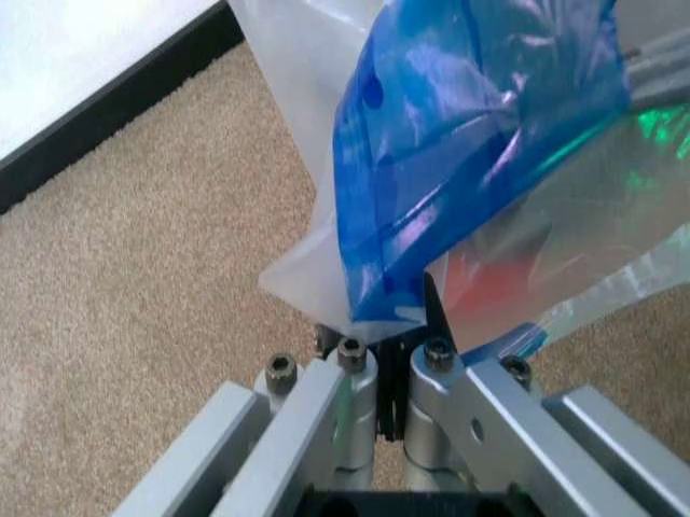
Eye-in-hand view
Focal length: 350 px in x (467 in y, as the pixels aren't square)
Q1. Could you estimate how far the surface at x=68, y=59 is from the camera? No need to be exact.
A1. 411 mm

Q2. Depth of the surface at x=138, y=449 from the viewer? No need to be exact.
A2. 359 mm

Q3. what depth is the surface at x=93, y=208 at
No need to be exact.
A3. 465 mm

